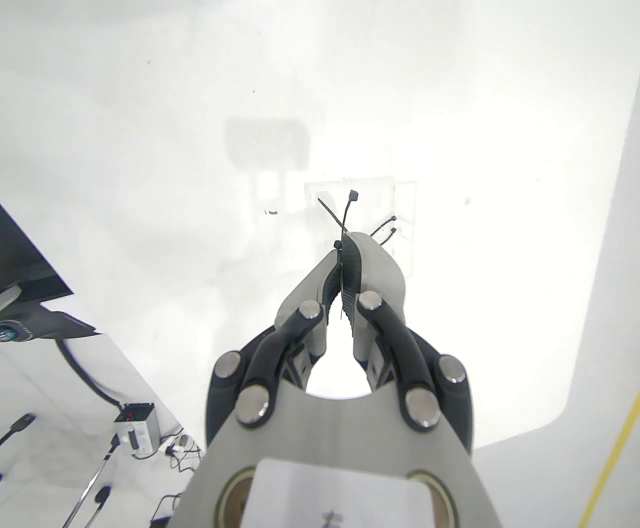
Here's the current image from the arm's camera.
**Tell me the distance from the viewpoint to the spot at pixel 296,142. Measure in centimetres.**
20.1 cm

**What's the depth to the spot at pixel 147,412, in centimetres?**
109.0 cm

**depth check: the spot at pixel 154,373 vs the spot at pixel 261,149, which is farther**
the spot at pixel 154,373

**Checking: how far is the spot at pixel 121,474 from my camera right now, in centimetres?**
128.0 cm

**Depth to the spot at pixel 276,138, please. Measure in centimetres.**
19.8 cm

**Estimate the distance between the camera and the spot at pixel 592,502. Measure in centimetres.**
190.3 cm

**Distance of the spot at pixel 147,412 relative to the spot at pixel 276,138, in centimetres?**
154.8 cm

